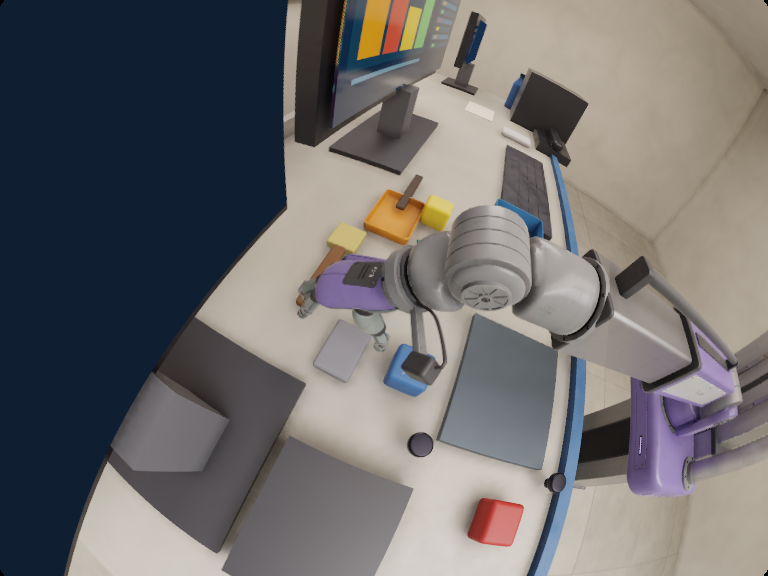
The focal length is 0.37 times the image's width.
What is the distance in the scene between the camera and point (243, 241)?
268 mm

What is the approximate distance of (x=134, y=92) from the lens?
8.5cm

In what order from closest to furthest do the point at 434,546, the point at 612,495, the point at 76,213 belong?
the point at 76,213 < the point at 434,546 < the point at 612,495

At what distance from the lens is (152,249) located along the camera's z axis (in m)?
0.154

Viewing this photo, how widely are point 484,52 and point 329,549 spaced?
11.345ft

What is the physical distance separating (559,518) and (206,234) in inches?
24.50

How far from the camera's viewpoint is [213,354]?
14.83 inches

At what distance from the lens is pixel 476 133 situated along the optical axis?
40.68 inches

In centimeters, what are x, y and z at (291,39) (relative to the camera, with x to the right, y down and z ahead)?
(-52.7, -141.5, 114.3)

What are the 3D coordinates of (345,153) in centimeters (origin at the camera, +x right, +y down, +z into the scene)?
(-10.7, -37.3, 73.3)

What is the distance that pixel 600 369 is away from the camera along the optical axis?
1.416 m

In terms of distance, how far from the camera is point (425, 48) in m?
0.664

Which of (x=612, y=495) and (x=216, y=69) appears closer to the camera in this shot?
(x=216, y=69)

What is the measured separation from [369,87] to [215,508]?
0.771 meters

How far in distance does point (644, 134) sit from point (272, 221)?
368.9 cm

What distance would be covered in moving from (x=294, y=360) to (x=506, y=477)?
38.8 cm

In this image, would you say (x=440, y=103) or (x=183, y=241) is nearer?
(x=183, y=241)

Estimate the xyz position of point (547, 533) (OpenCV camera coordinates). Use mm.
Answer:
(267, 401, 291)

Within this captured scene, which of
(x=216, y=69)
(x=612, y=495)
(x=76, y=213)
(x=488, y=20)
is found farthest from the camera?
(x=488, y=20)

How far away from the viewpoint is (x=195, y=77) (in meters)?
0.118

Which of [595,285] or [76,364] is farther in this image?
[595,285]

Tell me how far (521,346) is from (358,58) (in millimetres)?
598

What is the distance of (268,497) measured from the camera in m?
0.261
